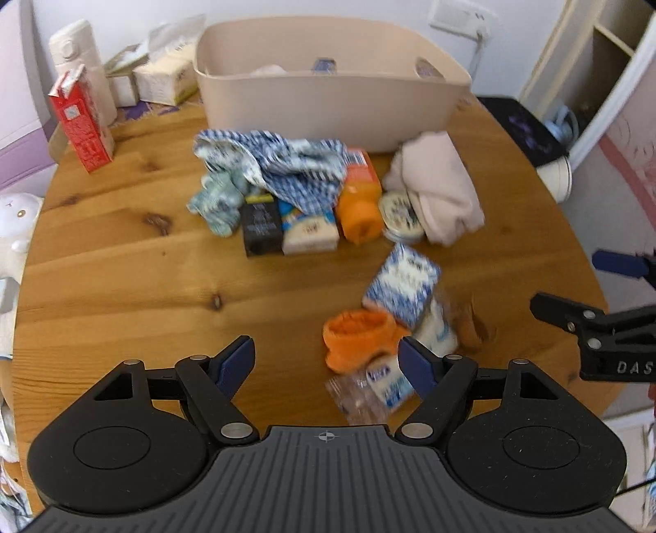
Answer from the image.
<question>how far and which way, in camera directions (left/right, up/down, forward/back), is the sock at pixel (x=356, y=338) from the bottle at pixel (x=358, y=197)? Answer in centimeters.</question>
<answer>left 0.5, then down 11.7, then back 3.6</answer>
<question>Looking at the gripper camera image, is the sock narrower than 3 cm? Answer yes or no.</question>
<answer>no</answer>
